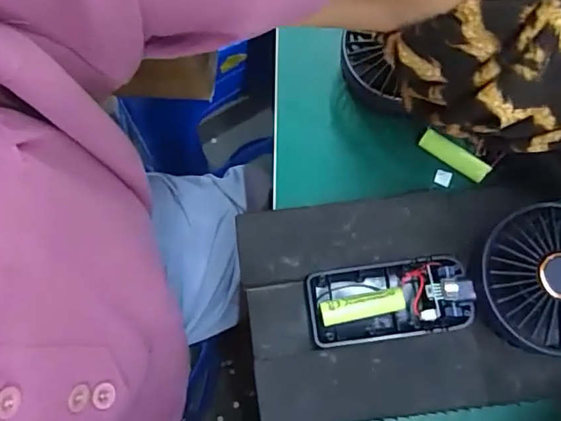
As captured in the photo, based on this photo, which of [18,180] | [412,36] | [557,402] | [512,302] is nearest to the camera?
[18,180]

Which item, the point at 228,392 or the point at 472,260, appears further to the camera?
the point at 228,392

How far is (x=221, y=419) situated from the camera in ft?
3.34

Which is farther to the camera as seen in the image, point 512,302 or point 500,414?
point 500,414

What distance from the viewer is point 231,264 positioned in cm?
57.6

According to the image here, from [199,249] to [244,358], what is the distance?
55.5 cm

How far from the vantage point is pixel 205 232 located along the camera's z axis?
55.2 centimetres

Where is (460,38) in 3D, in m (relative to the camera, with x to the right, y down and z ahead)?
(0.071, -0.068, 0.206)

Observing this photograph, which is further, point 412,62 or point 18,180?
point 412,62

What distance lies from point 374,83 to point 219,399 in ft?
2.76

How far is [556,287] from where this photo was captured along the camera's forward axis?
0.29 meters

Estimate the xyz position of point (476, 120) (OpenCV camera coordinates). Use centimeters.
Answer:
(8.7, -4.0, 23.1)

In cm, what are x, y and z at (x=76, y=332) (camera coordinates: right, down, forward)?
(-9.3, 5.6, 24.1)

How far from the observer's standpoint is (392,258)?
0.33m

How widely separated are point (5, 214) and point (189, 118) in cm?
51.4

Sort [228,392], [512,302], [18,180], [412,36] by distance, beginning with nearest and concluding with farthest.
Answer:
[18,180] → [412,36] → [512,302] → [228,392]

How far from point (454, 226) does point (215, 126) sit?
2.931ft

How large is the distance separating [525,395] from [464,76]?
0.22 meters

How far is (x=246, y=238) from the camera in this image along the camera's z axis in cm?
33.6

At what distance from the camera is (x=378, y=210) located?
0.33m

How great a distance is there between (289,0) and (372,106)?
0.20 m

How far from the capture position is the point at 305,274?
1.068 ft

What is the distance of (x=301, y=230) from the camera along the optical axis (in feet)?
1.11
